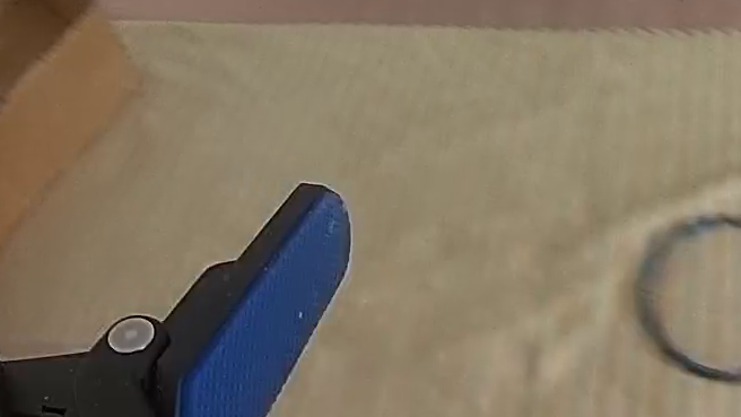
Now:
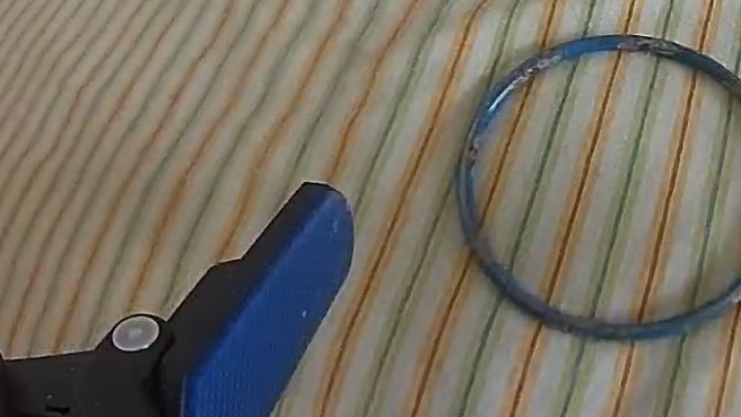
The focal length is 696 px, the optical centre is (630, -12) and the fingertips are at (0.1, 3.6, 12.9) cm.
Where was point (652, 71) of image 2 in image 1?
[739, 235]
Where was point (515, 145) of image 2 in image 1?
[673, 287]
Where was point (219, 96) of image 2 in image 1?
[466, 286]
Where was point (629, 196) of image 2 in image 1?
out of view
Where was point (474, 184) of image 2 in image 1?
[656, 312]
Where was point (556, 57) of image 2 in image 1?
[684, 235]
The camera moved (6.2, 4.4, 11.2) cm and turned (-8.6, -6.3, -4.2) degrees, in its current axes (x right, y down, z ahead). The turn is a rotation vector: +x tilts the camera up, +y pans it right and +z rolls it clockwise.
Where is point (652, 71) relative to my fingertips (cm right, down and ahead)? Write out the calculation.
In image 1: (739, 235)
Lens distortion: small
With the camera's turn undone = (739, 235) rotated by (8.6, 6.3, 4.2) degrees = (798, 136)
Disparity in x = 798 - 652 = 146 px
Pixels from centre = 798 - 630 = 168 px
Depth = (focal length × move right - pixels from centre × move ahead) / disparity = (696 × 6.2 - 168 × 11.2) / 146 = (4315.2 - 1881.6) / 146 = 2433.6 / 146 = 16.7 cm
Right of the camera = (x - centre x) × depth / focal length = (652 - 630) × 16.7 / 696 = 0.5 cm
Down from the camera = (y - centre y) × depth / focal length = (71 - (-12)) × 16.7 / 696 = 2.0 cm
Offset = (right, down, depth) - fingertips = (0.5, 2.0, 16.7) - (0.1, 3.6, 12.9) = (0.4, -1.6, 3.8) cm
Between the fingers? no
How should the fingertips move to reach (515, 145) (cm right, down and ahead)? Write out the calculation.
In image 1: (673, 287)
Lens distortion: large, but it has little effect on this depth
With the camera's turn undone = (673, 287) rotated by (8.6, 6.3, 4.2) degrees = (729, 177)
Disparity in x = 729 - 515 = 214 px
Pixels from centre = 729 - 630 = 99 px
Depth = (focal length × move right - pixels from centre × move ahead) / disparity = (696 × 6.2 - 99 × 11.2) / 214 = (4315.2 - 1108.8) / 214 = 3206.4 / 214 = 15.0 cm
Right of the camera ≈ -2.6 cm
Down from the camera ≈ 3.5 cm
Offset = (right, down, depth) - fingertips = (-2.6, 3.5, 15.0) - (0.1, 3.6, 12.9) = (-2.7, -0.1, 2.1) cm
Between the fingers? no
